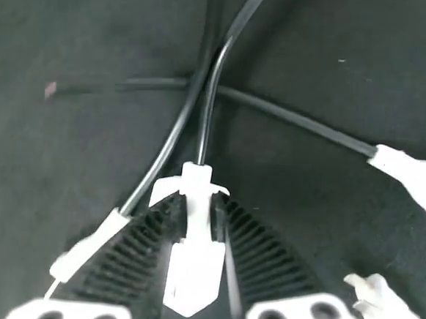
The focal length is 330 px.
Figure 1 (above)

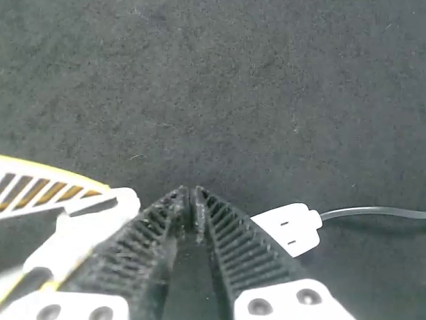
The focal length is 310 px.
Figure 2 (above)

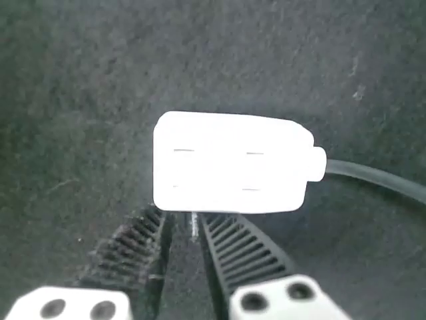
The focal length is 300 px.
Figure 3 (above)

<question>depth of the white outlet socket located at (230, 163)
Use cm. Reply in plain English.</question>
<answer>Depth: 8.9 centimetres.</answer>
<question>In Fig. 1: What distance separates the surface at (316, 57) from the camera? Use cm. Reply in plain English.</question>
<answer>Its depth is about 12.0 centimetres.</answer>
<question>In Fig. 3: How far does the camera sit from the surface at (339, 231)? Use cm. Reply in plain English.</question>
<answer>Maybe 12.0 centimetres.</answer>
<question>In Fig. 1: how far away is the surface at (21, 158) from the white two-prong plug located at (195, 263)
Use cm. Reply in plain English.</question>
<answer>About 8.1 centimetres apart.</answer>
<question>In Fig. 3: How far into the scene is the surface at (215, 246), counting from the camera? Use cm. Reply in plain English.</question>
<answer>It's about 9.5 centimetres away.</answer>
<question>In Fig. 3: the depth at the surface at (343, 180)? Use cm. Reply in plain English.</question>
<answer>That's 11.4 centimetres.</answer>
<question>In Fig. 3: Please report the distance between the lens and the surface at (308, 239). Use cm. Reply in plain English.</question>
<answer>The depth is 12.1 centimetres.</answer>
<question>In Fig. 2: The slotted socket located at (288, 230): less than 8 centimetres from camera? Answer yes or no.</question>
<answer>No</answer>
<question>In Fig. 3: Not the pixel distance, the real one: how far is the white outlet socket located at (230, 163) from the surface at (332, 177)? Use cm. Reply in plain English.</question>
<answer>I'd say 4.7 centimetres.</answer>
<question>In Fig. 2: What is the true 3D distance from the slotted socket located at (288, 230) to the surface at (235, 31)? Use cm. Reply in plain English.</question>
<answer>About 14.5 centimetres apart.</answer>
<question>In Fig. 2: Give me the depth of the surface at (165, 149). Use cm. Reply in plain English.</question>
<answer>That's 21.3 centimetres.</answer>
